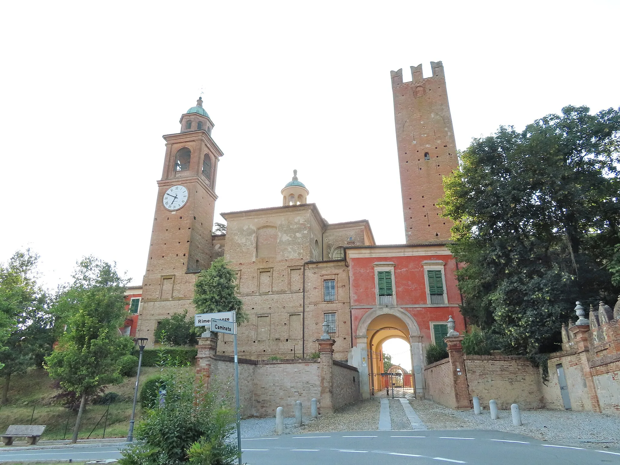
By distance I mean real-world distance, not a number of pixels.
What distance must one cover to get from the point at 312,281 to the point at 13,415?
1886 cm

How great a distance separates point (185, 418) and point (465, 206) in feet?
58.4

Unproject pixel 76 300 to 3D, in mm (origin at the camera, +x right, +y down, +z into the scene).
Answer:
(-15104, 4401, 26812)

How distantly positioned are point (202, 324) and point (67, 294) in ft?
81.7

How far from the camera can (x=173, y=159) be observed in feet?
123

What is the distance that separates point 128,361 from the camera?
20.8m

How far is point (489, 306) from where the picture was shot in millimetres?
19500

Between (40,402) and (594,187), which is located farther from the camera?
(40,402)

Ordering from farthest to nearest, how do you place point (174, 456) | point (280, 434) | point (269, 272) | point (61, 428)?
1. point (269, 272)
2. point (61, 428)
3. point (280, 434)
4. point (174, 456)

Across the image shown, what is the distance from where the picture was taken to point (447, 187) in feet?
72.5

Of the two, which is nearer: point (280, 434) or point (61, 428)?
point (280, 434)

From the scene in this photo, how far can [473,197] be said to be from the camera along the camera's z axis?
66.4 ft

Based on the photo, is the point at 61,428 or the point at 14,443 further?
the point at 61,428

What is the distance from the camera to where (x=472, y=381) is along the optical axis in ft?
52.7

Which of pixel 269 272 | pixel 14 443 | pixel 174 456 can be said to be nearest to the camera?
pixel 174 456

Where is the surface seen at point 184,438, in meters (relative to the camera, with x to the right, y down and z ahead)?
(-1.67, 2.75, 5.51)

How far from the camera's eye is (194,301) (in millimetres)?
25906

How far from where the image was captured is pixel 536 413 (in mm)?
14031

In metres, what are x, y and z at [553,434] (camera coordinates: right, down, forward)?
(5.72, 4.76, 9.73)

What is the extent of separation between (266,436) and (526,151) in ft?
52.4

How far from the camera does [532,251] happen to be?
18.2 m

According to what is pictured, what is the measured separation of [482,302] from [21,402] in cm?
2620

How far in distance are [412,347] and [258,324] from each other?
10.9 meters
